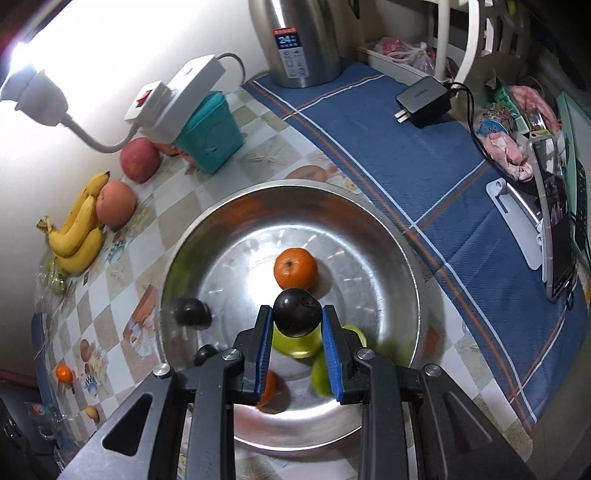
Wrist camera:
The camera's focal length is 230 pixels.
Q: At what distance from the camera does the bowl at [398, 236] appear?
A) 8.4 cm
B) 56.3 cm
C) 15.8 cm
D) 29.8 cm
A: C
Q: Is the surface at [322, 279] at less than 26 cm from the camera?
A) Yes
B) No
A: A
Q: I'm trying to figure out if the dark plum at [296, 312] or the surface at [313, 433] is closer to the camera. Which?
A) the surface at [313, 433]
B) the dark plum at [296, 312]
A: B
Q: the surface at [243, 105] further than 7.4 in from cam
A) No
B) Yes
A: B
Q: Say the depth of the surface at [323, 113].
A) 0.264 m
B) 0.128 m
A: A
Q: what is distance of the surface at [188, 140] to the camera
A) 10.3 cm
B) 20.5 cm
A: B
